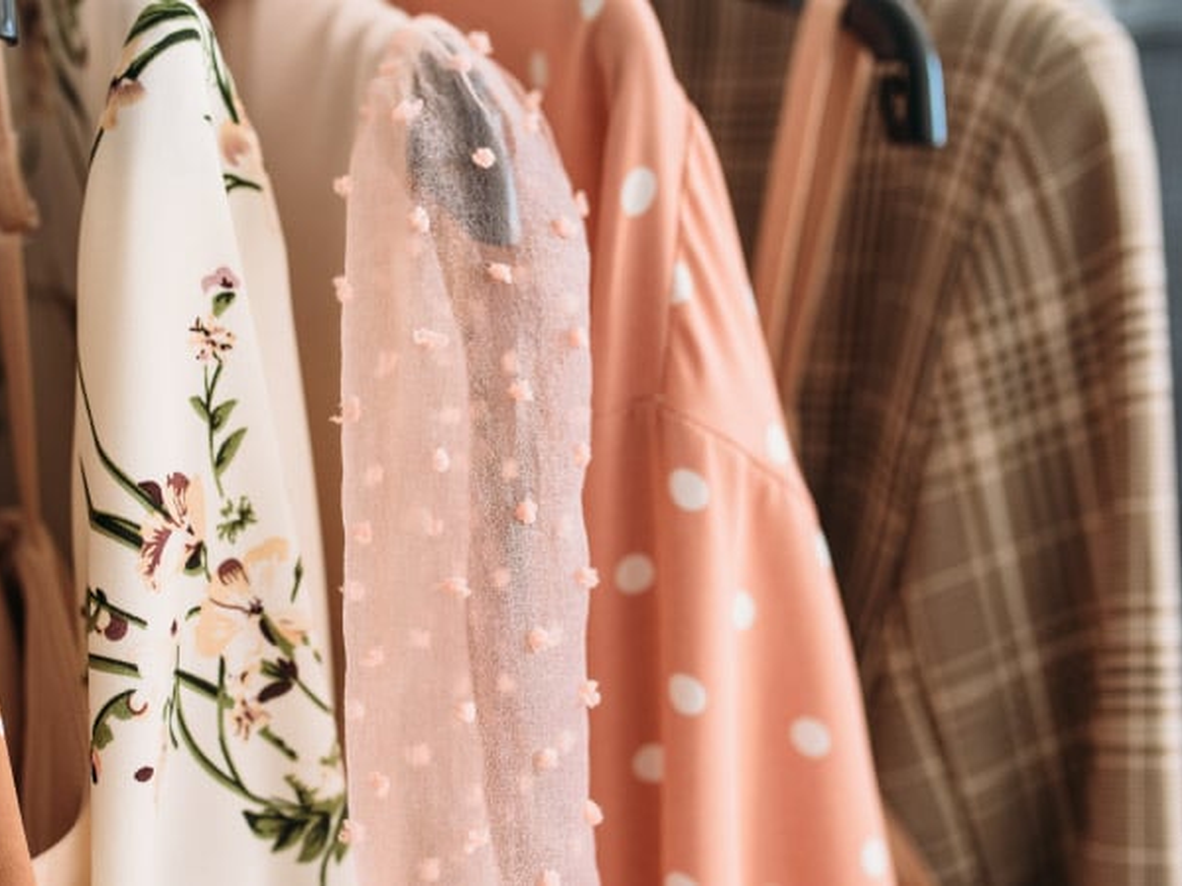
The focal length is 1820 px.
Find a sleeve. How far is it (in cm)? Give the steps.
Position in the image: (1052, 508)
Edges: (1041, 875), (1070, 24)
Size in the image = √((1070 − 1041)² + (875 − 24)²) = 851 px
Real size ≈ 36.0 cm
Depth = focal length × real size ÷ size in the image = 1820 × 36.0 ÷ 851 = 77.0 cm
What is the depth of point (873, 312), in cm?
85.3
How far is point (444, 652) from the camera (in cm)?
61.7
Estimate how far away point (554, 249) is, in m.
0.619
